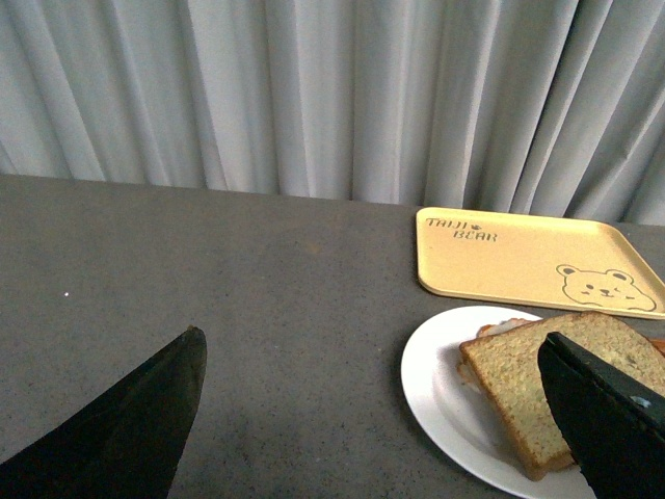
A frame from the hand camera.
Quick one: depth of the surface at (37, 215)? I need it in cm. 68.1 cm
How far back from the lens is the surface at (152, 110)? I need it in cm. 68.0 cm
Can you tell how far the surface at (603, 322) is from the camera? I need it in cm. 38.8 cm
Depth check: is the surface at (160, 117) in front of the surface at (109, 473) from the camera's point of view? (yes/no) no
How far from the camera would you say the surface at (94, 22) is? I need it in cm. 62.4 cm
